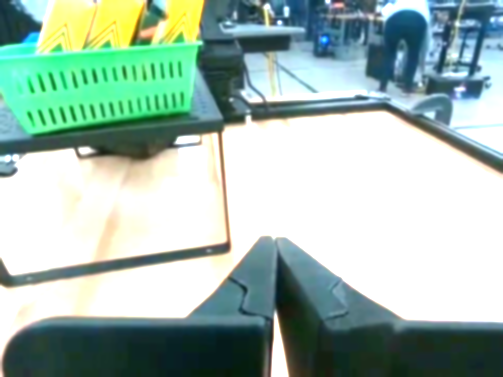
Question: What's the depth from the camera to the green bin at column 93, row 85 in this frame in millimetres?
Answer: 246mm.

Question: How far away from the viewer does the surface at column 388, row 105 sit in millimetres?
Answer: 745mm.

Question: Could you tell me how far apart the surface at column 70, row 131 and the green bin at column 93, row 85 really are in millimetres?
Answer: 42mm.

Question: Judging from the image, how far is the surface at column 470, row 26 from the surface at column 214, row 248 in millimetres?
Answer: 4857mm.

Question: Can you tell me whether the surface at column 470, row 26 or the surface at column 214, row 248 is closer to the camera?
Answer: The surface at column 214, row 248.

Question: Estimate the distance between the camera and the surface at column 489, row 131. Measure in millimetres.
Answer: 2918mm.

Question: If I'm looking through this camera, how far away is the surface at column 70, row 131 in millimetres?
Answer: 259mm.

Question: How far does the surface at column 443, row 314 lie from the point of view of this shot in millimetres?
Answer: 265mm.

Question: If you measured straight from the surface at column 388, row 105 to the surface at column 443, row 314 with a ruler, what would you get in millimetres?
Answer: 576mm.

